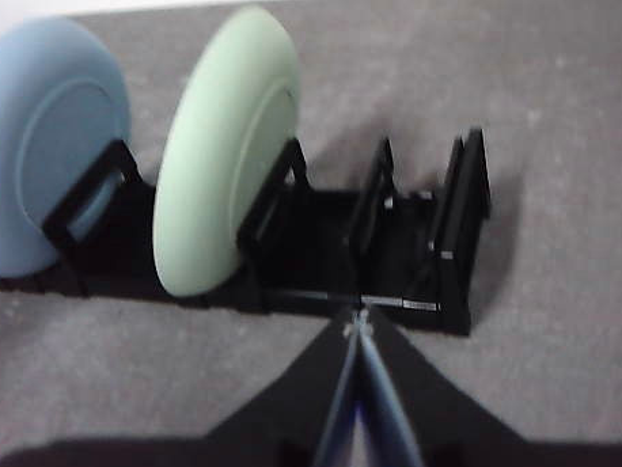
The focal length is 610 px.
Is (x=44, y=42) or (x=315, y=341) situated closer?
(x=315, y=341)

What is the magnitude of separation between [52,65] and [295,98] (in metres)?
0.165

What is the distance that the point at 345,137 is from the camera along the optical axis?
0.576m

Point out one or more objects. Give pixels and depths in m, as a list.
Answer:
- green plate (224, 192): 0.359 m

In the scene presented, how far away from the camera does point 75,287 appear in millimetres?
513

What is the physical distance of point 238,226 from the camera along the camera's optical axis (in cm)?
40.3

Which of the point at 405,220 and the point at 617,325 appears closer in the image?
the point at 617,325

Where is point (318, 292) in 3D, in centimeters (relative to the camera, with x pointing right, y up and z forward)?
(0.5, -4.1, 42.5)

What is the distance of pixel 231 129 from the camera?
0.342 meters

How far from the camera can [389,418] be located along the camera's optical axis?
93 millimetres

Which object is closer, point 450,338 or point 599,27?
point 450,338

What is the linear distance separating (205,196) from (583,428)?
24.4cm

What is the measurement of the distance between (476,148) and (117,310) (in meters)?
0.303

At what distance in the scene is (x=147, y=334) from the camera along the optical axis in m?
0.473

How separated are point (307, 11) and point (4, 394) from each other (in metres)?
0.558

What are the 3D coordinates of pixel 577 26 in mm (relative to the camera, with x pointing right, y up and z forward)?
(270, 210, 594)

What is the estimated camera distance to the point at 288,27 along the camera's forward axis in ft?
2.511

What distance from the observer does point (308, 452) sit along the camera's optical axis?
0.247ft
